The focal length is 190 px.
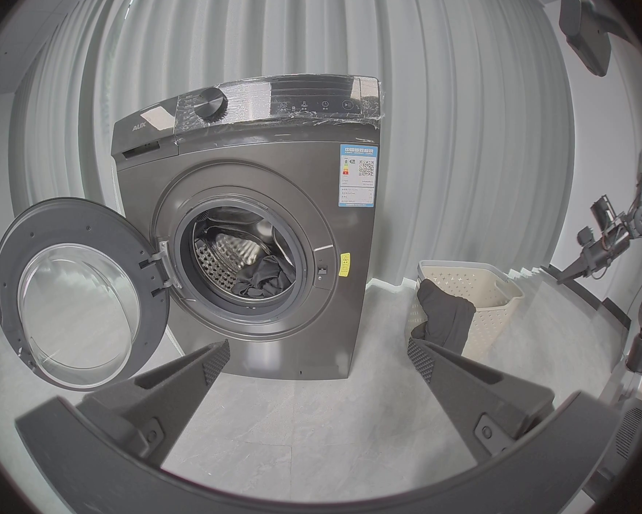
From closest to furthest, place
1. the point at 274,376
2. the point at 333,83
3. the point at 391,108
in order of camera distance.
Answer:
1. the point at 333,83
2. the point at 274,376
3. the point at 391,108

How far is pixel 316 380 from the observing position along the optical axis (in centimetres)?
61.5

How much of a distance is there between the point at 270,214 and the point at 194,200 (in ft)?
0.555

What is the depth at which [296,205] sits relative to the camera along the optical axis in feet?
1.138

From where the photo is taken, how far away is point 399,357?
69.5 cm

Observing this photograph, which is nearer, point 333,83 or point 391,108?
point 333,83

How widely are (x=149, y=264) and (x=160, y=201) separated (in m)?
0.149

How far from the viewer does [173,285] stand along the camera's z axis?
0.427 meters

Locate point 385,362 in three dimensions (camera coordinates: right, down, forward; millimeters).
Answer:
(257, 421, 681)

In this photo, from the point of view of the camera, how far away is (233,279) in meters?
0.592

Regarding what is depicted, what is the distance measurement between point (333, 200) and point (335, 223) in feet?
0.151

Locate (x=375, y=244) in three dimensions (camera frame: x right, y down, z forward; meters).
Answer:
(0.315, -0.073, 1.076)

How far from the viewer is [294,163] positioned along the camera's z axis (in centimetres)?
30.4

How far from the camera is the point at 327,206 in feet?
1.121

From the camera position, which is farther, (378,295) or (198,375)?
(378,295)

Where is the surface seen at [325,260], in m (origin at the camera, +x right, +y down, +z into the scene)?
(0.008, 0.008, 0.400)

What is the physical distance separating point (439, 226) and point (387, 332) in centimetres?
64.8

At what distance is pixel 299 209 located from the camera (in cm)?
35.1

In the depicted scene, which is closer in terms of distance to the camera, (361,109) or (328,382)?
(361,109)

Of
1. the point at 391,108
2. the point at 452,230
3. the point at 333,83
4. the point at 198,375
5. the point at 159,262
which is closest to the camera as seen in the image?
the point at 198,375

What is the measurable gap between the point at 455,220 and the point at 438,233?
0.476 ft

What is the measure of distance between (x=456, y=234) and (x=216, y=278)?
1.254 meters

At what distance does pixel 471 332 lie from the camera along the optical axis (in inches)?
20.89
